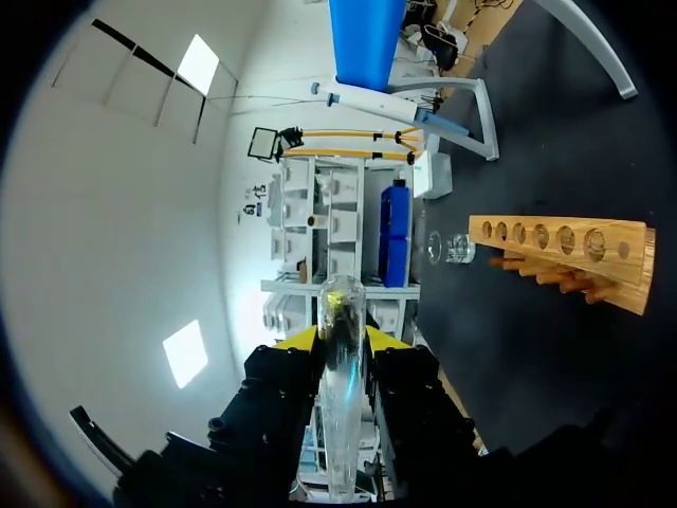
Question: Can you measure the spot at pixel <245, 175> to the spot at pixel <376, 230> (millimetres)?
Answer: It comes to 1637 mm.

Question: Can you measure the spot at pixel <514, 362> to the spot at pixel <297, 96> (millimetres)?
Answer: It comes to 2921 mm.

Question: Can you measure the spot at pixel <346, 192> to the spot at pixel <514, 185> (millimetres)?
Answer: It comes to 1617 mm.

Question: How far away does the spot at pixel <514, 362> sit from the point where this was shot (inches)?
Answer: I'd say 8.6 in.

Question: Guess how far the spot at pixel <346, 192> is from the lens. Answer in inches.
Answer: The spot at pixel <346, 192> sits about 71.3 in away.

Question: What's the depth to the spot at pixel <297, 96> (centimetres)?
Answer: Close to 221.7 cm.

